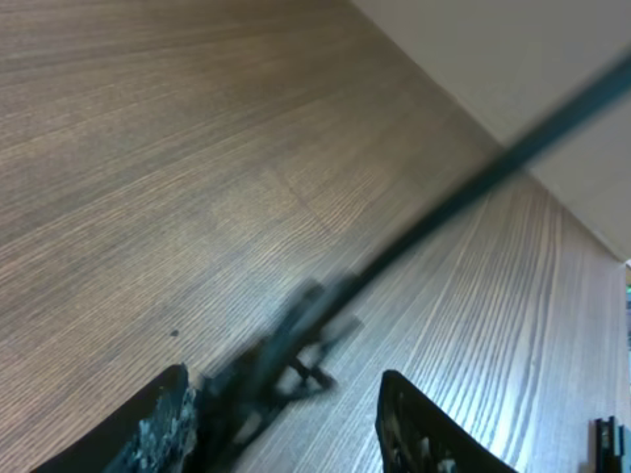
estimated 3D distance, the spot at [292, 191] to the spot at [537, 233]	42.4 centimetres
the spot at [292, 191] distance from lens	42.3 centimetres
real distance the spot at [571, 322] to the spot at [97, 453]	63.2 centimetres
